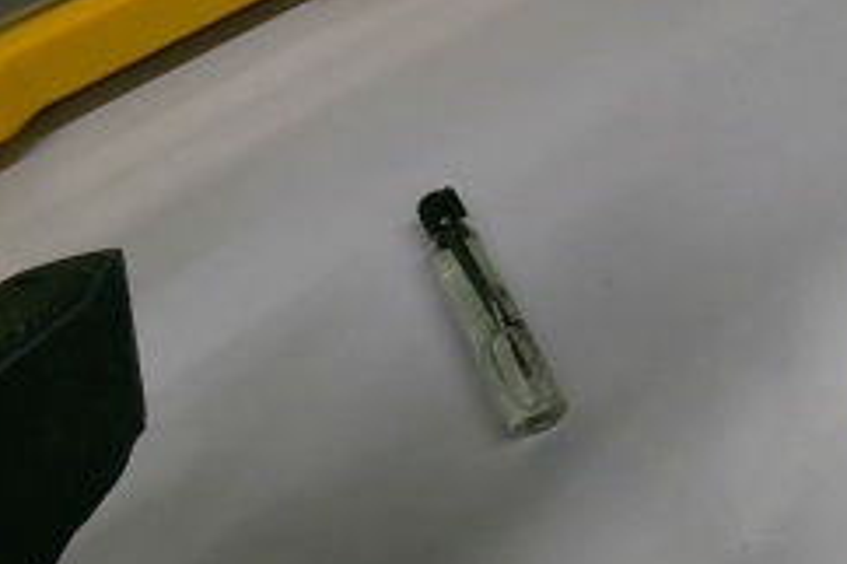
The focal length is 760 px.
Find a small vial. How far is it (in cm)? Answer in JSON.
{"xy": [498, 334], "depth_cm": 13.6}
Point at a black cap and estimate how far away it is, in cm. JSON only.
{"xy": [439, 208], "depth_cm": 15.0}
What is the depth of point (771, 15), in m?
0.19
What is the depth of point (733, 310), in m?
0.14
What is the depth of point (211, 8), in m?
0.18
